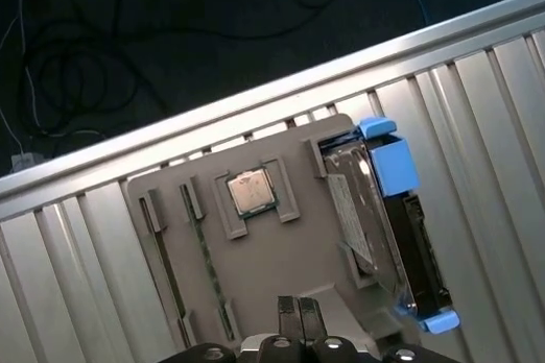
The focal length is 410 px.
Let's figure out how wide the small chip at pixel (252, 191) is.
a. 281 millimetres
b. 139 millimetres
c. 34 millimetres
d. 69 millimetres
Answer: c.
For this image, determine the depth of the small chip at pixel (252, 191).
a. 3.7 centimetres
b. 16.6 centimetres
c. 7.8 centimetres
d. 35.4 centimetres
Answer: d.
